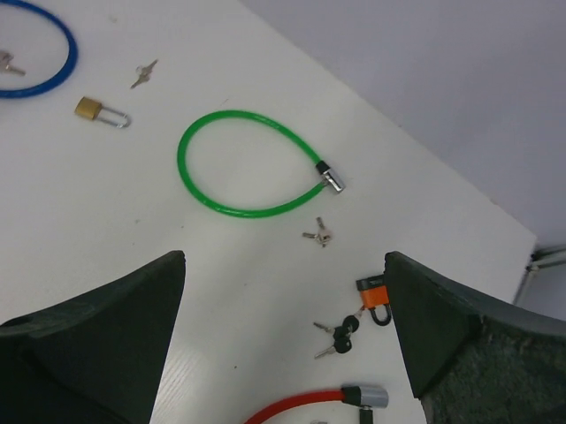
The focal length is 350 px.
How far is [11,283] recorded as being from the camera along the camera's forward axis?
418mm

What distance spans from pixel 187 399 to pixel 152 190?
282 millimetres

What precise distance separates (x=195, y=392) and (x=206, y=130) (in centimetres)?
37.5

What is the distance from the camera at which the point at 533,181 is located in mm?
557

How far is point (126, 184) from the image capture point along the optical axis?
0.49 meters

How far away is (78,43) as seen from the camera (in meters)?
0.55

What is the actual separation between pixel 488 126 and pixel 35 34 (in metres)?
0.72

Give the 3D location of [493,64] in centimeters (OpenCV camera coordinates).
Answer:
(28.0, -20.6, 46.3)

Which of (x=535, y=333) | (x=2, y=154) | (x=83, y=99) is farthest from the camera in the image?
(x=83, y=99)

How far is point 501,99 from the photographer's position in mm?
490

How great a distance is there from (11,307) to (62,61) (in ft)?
1.21

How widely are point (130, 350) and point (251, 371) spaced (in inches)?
15.32

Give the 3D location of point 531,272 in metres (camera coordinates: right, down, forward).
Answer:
(0.454, 0.105, 0.634)

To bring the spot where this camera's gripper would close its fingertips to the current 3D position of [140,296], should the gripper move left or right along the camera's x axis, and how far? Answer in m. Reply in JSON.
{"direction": "left", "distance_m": 0.043}

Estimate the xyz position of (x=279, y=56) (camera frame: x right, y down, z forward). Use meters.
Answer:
(-0.013, -0.290, 0.629)

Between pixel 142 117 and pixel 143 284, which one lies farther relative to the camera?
pixel 142 117

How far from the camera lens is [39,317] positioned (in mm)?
78

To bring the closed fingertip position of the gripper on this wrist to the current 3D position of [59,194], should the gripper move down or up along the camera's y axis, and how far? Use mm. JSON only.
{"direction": "up", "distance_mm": 47}

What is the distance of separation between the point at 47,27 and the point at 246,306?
53.5 cm

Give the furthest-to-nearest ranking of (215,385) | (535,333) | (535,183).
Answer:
1. (535,183)
2. (215,385)
3. (535,333)

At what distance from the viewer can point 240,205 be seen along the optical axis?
1.706ft

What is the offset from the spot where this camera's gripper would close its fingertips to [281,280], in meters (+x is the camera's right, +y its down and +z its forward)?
(-0.006, 0.074, 0.348)

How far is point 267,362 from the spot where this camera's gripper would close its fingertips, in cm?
35.5

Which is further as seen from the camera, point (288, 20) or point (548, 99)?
point (288, 20)

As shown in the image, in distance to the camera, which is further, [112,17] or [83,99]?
[112,17]

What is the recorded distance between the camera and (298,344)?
474 millimetres

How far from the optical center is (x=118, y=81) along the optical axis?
539 millimetres
